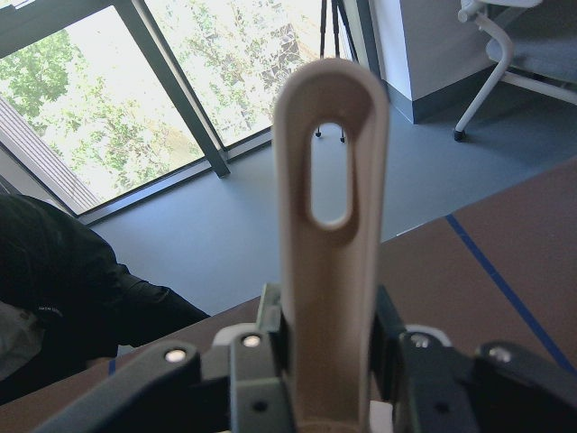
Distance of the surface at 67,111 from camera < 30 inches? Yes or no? No
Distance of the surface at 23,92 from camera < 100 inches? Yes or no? Yes
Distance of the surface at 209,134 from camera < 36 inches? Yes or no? No
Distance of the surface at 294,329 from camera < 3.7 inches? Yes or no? No
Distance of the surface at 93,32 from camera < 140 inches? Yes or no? Yes
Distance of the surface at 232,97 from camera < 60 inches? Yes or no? No
